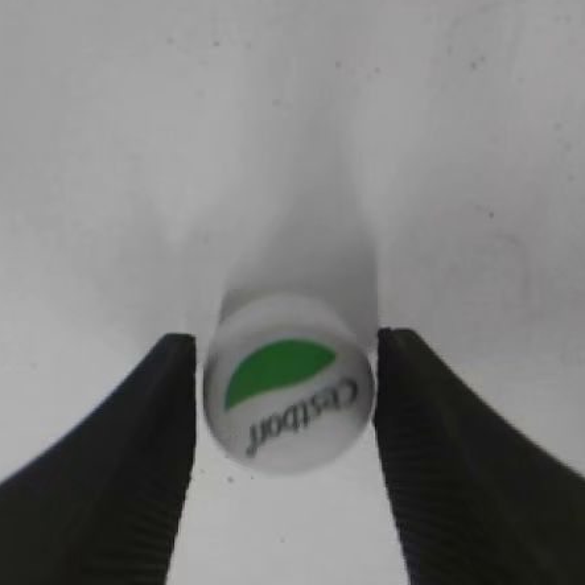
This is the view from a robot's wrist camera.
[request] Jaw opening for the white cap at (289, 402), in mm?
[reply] around 29 mm
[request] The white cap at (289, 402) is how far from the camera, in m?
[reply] around 0.111 m
